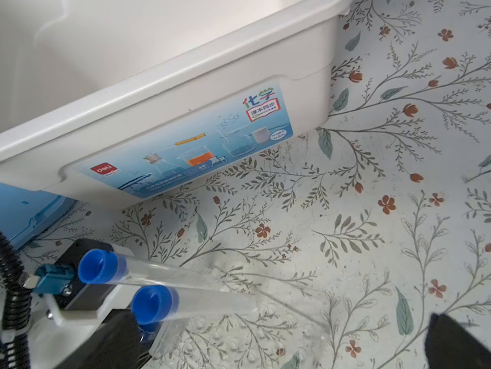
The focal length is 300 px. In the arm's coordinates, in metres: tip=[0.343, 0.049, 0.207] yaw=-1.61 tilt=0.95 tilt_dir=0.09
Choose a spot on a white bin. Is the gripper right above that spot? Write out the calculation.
White bin: at (135, 38)
Where the gripper would land: (319, 324)
Gap right in the image ≈ -0.211 m
Gap up in the image ≈ 0.307 m
Image right, in the arm's axes = (cos(yaw), sin(yaw)) = (cos(-1.61), sin(-1.61)) = (-0.039, -0.999)
Image up, in the arm's axes = (-sin(yaw), cos(yaw)) = (0.999, -0.039)
Move = gap right × image right + gap up × image up = -0.211 × (-0.039, -0.999) + 0.307 × (0.999, -0.039) = (0.315, 0.199) m
Goal = tip + move = (0.343, 0.049) + (0.315, 0.199) = (0.658, 0.248) m
Distance to move = √(0.315² + 0.199²) = 0.373 m
Lined up (within 0.02 m)? 0.373 ≥ 0.02, so no
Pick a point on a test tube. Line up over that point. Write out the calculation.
Test tube: at (105, 266)
Where the gripper would land: (319, 324)
Gap right in the image ≈ -0.095 m
Gap up in the image ≈ 0.026 m
Image right, in the arm's axes = (cos(yaw), sin(yaw)) = (cos(-1.61), sin(-1.61)) = (-0.039, -0.999)
Image up, in the arm's axes = (-sin(yaw), cos(yaw)) = (0.999, -0.039)
Move = gap right × image right + gap up × image up = -0.095 × (-0.039, -0.999) + 0.026 × (0.999, -0.039) = (0.030, 0.094) m
Goal = tip + move = (0.343, 0.049) + (0.030, 0.094) = (0.373, 0.143) m
Distance to move = √(0.030² + 0.094²) = 0.099 m
Already lined up (within 0.02 m)? 0.099 ≥ 0.02, so no
